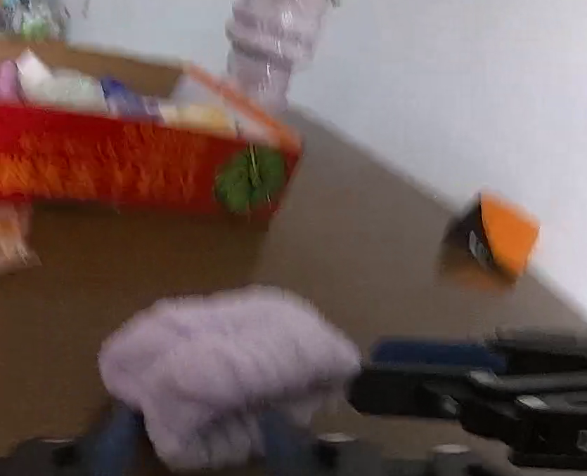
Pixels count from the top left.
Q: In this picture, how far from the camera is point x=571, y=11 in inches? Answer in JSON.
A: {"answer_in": 24.5}
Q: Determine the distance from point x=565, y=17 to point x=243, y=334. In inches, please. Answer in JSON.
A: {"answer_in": 28.0}
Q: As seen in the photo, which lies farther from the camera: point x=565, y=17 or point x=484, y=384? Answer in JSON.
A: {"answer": "point x=565, y=17"}
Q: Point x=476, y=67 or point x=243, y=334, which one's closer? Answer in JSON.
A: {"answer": "point x=243, y=334"}
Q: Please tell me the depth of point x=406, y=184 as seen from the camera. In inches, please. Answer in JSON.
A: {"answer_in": 29.5}
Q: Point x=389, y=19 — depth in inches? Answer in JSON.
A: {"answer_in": 33.5}
